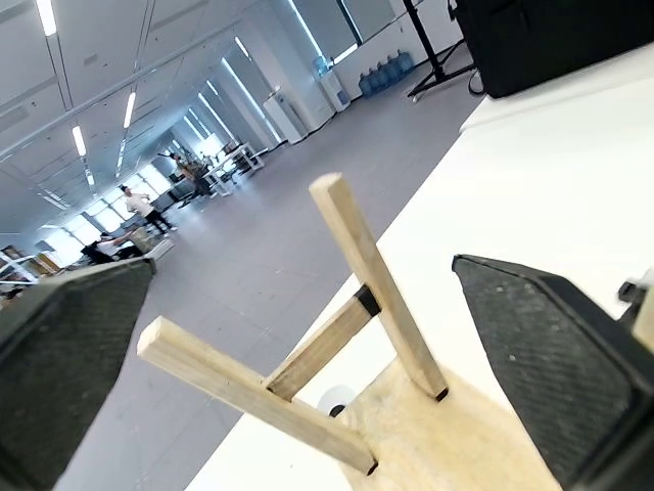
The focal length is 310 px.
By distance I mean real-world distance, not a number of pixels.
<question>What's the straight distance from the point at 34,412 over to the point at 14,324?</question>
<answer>0.016 m</answer>
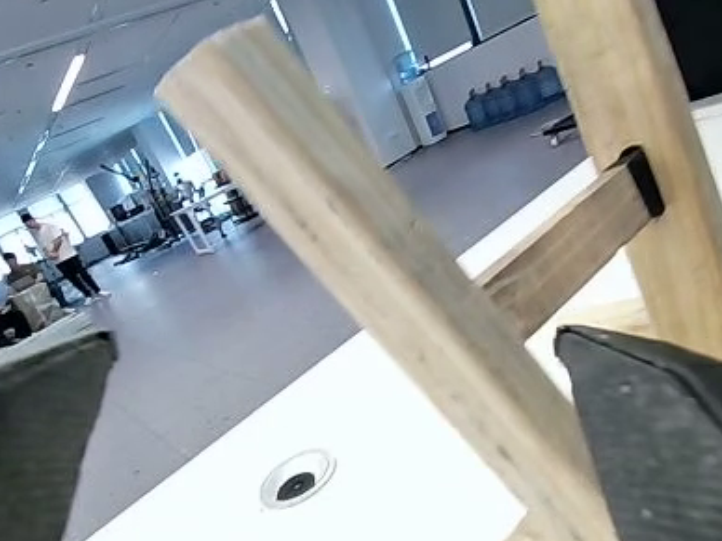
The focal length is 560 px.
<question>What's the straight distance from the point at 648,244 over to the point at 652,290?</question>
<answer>0.019 m</answer>
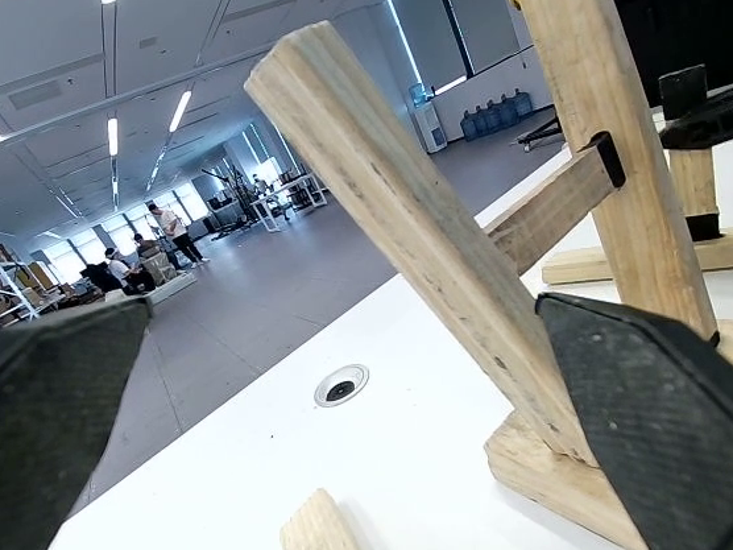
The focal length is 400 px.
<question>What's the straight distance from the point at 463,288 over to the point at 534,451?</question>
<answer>0.117 m</answer>
